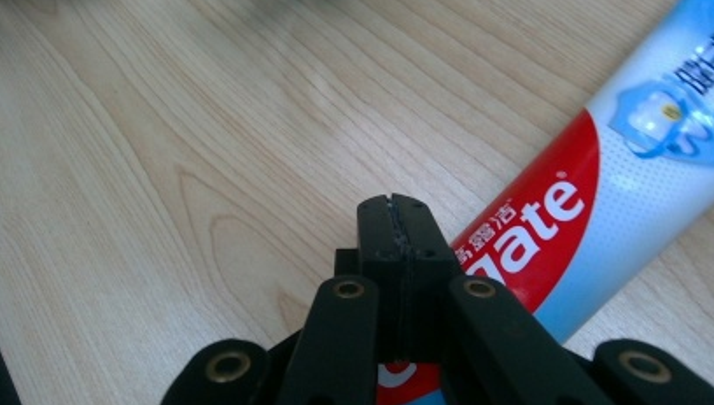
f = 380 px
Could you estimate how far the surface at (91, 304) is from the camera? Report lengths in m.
0.151 m.
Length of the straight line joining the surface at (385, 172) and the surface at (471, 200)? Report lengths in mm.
33 mm.
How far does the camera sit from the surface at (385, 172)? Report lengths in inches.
5.7 in.
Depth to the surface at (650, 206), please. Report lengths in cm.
9.8 cm.
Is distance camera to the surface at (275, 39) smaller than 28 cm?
Yes.
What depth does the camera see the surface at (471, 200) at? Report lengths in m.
0.136 m.
